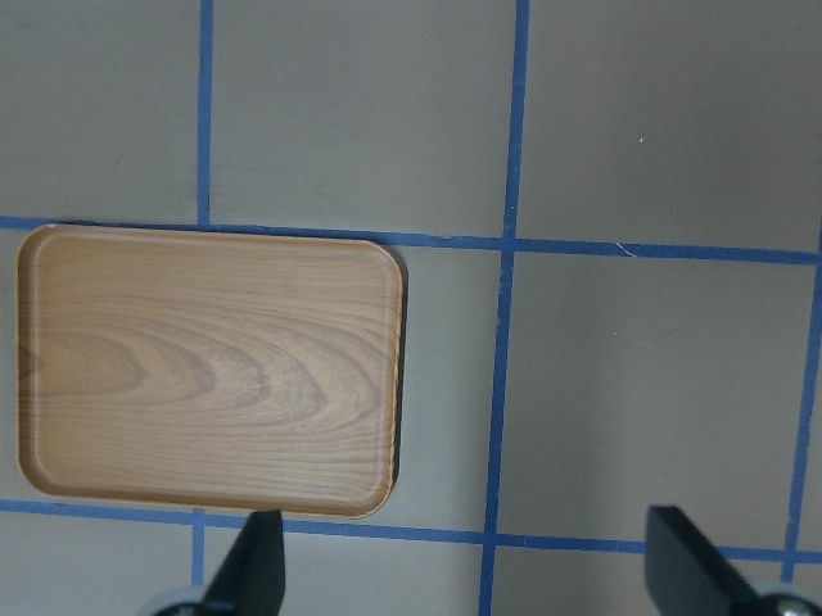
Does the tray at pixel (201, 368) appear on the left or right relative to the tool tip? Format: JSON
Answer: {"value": "left"}
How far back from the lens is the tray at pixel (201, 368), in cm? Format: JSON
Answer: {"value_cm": 49}
